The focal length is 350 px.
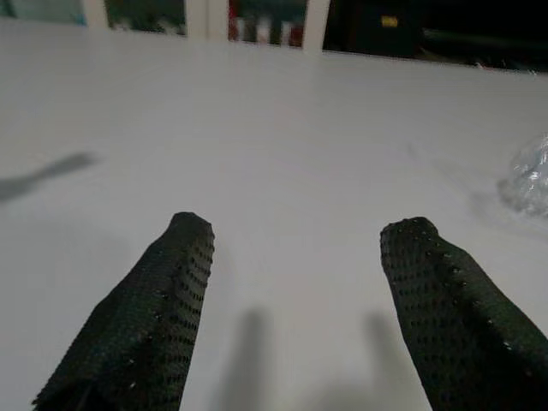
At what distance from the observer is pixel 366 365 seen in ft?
0.492

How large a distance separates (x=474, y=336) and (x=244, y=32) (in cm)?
119.4

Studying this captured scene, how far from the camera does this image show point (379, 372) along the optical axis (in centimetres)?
14.7

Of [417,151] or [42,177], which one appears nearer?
[42,177]

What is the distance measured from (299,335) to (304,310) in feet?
0.046

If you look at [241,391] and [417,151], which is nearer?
[241,391]

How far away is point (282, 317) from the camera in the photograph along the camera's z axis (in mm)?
166

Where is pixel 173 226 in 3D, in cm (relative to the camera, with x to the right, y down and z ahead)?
(-2.6, 0.7, 8.9)

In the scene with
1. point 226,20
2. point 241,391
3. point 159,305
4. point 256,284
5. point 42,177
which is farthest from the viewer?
point 226,20

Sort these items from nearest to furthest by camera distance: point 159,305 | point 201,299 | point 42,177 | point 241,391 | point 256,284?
point 159,305
point 201,299
point 241,391
point 256,284
point 42,177

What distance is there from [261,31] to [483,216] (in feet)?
3.358

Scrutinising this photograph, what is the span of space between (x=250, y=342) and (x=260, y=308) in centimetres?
1.9

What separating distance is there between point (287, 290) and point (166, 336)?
4.68 inches

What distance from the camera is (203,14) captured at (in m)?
1.031

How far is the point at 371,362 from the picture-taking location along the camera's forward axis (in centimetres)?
15.1

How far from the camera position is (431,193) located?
27.4 centimetres

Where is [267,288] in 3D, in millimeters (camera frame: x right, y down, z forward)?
(-3, 46, 179)

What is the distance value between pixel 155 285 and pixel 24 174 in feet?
0.768

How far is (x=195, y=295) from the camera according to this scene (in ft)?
0.274

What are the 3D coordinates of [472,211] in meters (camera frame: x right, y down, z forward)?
(0.149, 0.008, 0.260)

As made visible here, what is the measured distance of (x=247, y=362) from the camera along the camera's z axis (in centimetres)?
14.6

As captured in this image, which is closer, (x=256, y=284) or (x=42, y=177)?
(x=256, y=284)

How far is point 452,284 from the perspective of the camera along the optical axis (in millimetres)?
69
